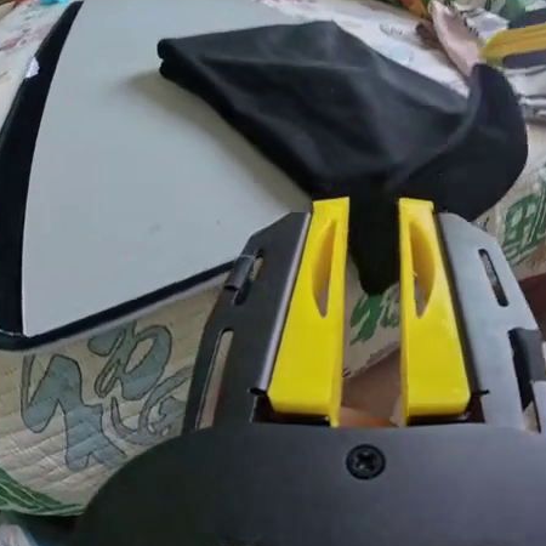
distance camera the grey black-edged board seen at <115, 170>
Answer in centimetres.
Roughly 33.6 centimetres.
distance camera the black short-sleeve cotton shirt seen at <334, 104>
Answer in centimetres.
Roughly 36.2 centimetres.
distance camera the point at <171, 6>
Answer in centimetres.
Roughly 86.2 centimetres.
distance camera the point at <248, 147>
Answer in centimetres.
Roughly 36.3 centimetres.
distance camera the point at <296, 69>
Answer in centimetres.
Roughly 39.5 centimetres.
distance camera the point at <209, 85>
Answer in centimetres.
Roughly 39.9 centimetres.
